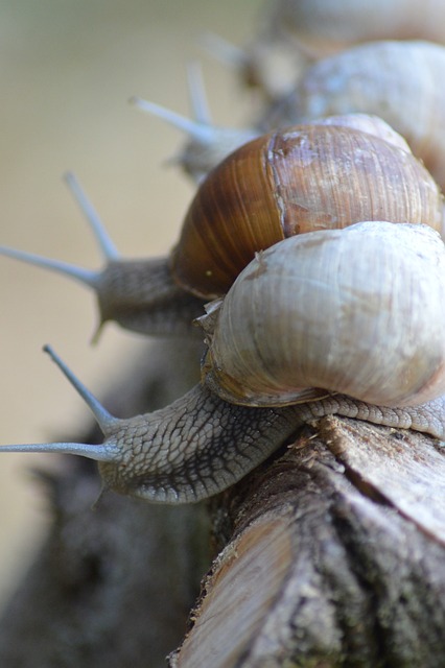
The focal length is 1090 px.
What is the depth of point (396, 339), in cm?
15.1
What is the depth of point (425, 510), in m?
0.143
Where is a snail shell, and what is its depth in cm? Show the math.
Location: (295, 197)
Endpoints: (173, 249), (414, 158)
Apparent span = √((414 - 173)² + (249 - 158)²) = 258 px
Physical span ≈ 3.9 cm
Distance from the camera = focal length × physical span / apparent span = 1090 × 3.9 / 258 = 16.5 cm
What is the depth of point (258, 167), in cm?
16.6
